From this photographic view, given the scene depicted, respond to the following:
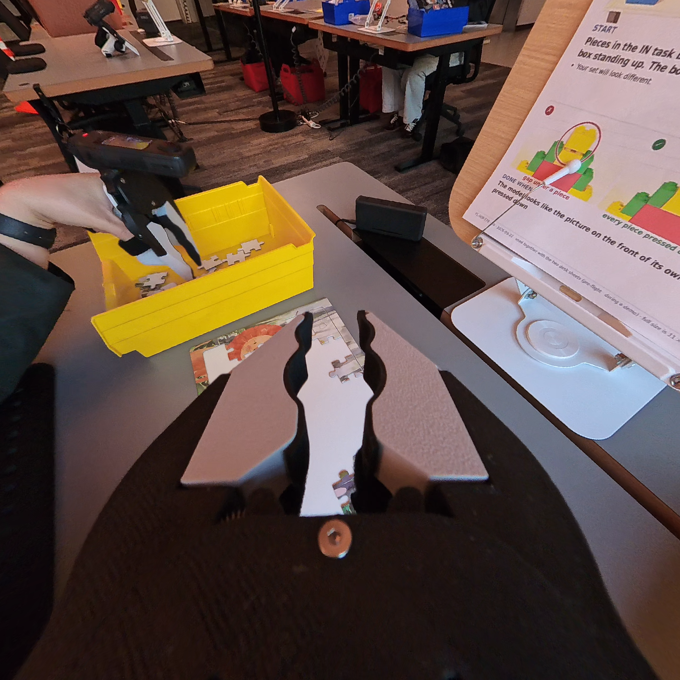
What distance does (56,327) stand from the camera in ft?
1.459

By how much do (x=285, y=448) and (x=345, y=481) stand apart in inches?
10.15

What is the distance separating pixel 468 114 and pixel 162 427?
3726mm

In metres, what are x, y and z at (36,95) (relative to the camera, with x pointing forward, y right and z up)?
(1.043, -1.111, 0.893)

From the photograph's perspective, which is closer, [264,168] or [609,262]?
[609,262]

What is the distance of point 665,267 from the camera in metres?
0.204

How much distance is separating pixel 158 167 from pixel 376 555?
1.349 feet

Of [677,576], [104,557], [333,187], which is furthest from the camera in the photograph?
[333,187]

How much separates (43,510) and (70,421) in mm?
101

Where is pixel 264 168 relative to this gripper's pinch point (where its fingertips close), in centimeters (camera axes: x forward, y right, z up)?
(219.0, -62.0, 139.6)

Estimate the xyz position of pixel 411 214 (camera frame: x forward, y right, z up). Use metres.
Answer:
(0.492, 0.124, 0.216)

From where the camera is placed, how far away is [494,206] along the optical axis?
0.289 meters

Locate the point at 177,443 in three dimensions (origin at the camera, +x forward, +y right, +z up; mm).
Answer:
(71, -41, -26)

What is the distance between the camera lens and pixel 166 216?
0.406m

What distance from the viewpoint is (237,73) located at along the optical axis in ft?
13.824

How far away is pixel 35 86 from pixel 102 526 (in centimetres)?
171.1

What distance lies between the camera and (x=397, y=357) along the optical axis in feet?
0.331

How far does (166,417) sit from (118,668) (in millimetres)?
364

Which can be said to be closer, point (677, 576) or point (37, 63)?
point (677, 576)

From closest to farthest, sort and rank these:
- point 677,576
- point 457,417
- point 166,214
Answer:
point 457,417
point 677,576
point 166,214

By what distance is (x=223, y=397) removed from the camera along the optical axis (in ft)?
0.278

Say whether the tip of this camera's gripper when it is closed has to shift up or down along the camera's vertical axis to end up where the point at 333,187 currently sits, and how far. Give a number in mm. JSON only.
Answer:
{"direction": "up", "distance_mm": 344}

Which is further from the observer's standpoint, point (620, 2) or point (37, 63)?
point (37, 63)

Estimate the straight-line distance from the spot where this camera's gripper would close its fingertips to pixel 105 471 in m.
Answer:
0.342

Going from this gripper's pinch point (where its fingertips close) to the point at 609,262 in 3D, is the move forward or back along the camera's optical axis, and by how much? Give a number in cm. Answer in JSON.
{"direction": "forward", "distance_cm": 7.5}

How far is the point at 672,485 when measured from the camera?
282mm

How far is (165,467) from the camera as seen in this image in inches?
2.60
